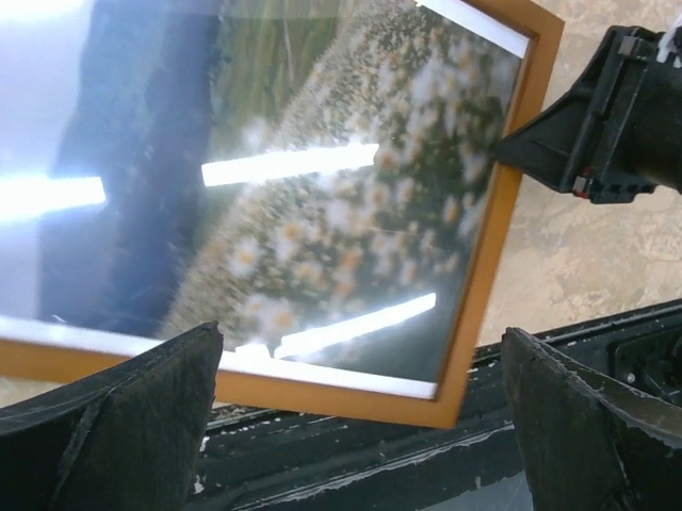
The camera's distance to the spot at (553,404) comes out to 0.097 meters.
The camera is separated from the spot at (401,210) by 0.332 meters.
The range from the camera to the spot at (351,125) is 0.317 meters.
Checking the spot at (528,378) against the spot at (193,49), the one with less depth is the spot at (528,378).
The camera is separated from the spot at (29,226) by 0.277 meters.
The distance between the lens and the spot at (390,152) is 0.326 meters.
